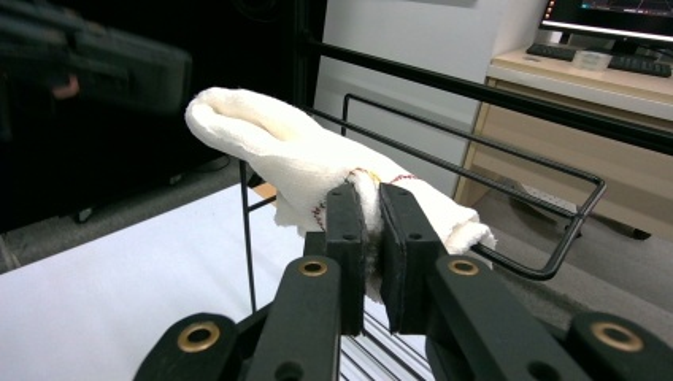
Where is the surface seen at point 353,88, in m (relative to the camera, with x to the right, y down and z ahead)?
(0.084, -0.498, 1.683)

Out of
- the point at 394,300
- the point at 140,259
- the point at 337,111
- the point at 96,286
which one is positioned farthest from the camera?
the point at 337,111

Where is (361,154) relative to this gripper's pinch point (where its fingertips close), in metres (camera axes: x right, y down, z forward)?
(0.000, -0.019, 0.006)

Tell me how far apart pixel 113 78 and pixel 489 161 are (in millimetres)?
1428

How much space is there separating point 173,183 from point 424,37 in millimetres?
1384

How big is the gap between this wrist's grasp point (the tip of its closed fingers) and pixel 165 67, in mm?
108

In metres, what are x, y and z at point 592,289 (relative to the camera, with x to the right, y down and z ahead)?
(0.978, 0.379, 1.303)

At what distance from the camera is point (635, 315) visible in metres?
1.22

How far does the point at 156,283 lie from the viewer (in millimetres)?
437

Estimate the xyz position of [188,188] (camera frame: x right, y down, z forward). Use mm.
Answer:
(-756, -10, 1762)

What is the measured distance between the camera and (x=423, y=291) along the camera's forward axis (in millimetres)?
78

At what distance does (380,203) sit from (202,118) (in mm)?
82

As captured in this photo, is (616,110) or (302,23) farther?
(302,23)

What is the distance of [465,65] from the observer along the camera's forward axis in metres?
1.25

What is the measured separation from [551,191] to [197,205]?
1227 millimetres

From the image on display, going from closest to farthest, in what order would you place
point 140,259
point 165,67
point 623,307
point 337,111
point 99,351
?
1. point 165,67
2. point 99,351
3. point 140,259
4. point 623,307
5. point 337,111

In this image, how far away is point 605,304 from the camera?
4.097 feet

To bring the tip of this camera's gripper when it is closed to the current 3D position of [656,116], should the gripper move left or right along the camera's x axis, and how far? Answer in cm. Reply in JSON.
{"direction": "right", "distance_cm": 87.6}

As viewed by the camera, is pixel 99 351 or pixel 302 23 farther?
pixel 302 23

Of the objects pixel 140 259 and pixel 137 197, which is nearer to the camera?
pixel 140 259

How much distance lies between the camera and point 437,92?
1391 millimetres

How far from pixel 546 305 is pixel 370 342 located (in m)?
1.14

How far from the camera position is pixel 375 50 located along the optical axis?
148.8 cm

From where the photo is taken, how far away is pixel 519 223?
163.3 centimetres

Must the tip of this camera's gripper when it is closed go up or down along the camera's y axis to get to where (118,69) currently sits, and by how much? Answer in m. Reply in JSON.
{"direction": "up", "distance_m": 0.058}

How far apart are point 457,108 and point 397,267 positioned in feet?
4.60

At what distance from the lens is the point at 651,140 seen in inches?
29.23
